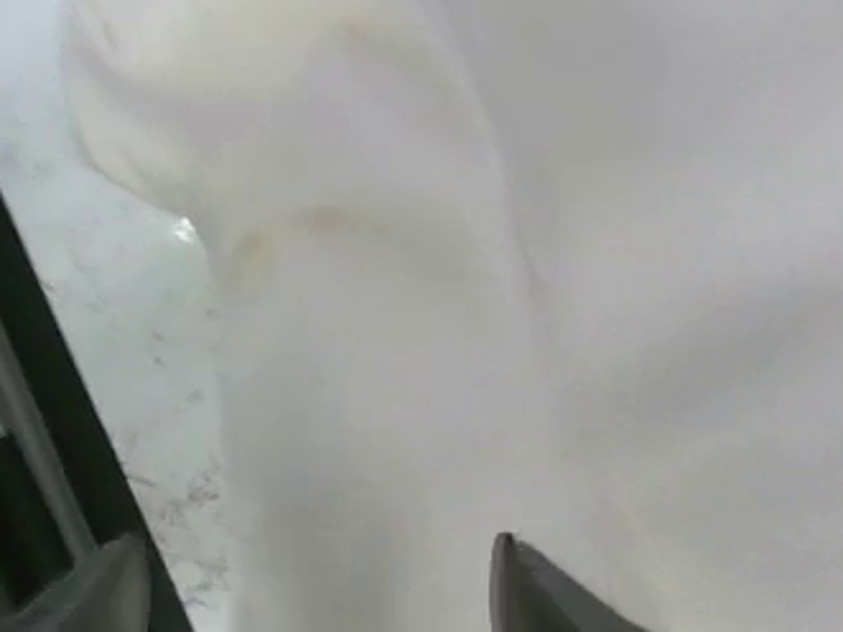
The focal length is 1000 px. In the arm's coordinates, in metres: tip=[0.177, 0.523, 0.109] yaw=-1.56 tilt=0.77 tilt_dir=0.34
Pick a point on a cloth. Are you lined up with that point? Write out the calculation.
Cloth: at (668, 187)
Spot straight below the gripper: (452, 463)
Gap right in the picture ≈ 0.047 m
Gap up in the picture ≈ 0.062 m
Picture right, in the arm's axes = (cos(yaw), sin(yaw)) = (cos(-1.56), sin(-1.56)) = (0.011, -1.000)
Picture up, in the arm's axes = (-sin(yaw), cos(yaw)) = (1.000, 0.011)
Move = gap right × picture right + gap up × picture up = 0.047 × (0.011, -1.000) + 0.062 × (1.000, 0.011) = (0.063, -0.046) m
Goal = tip + move = (0.177, 0.523) + (0.063, -0.046) = (0.240, 0.477) m
Length of the move = √(0.063² + (-0.046)²) = 0.078 m
Lined up (within 0.02 m)? 0.078 ≥ 0.02, so no
